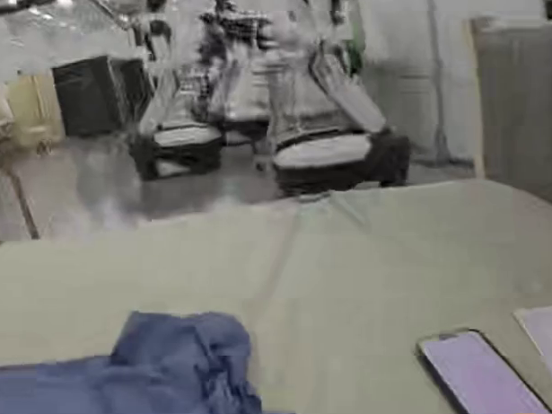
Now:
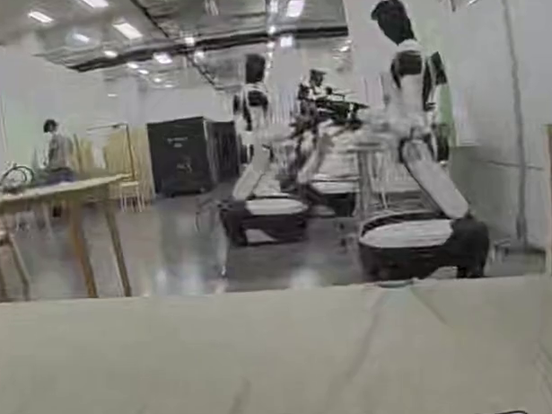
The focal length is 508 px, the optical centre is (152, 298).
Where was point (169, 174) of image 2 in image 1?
[77, 116]
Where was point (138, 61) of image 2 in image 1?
[40, 6]
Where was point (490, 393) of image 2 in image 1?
[434, 311]
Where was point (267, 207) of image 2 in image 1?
[177, 138]
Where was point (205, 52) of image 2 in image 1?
out of view
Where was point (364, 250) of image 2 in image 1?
[280, 171]
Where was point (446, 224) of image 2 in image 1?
[363, 138]
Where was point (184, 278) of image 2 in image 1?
[97, 219]
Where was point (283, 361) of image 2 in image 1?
[189, 293]
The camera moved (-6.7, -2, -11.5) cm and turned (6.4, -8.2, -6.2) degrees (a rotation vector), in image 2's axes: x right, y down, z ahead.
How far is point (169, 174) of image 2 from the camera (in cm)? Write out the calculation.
Match in image 1: (77, 116)
Lens distortion: too large to triangulate
Estimated depth ~ 848.0 cm
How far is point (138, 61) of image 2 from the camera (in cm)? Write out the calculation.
Match in image 1: (40, 6)
Lens distortion: too large to triangulate
Estimated depth ~ 824.2 cm
